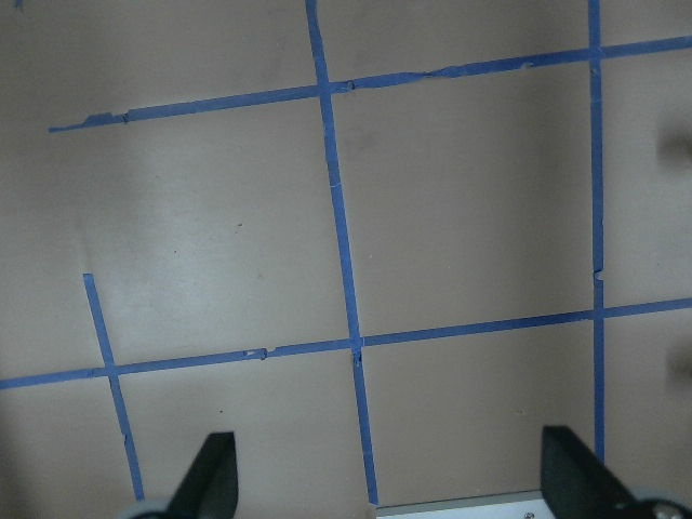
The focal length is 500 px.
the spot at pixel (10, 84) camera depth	44.2 centimetres
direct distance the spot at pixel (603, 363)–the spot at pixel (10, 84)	61.5 centimetres
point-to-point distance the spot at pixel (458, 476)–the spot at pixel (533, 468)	7.9 centimetres
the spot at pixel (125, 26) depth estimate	43.2 centimetres
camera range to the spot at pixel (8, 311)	49.0 centimetres
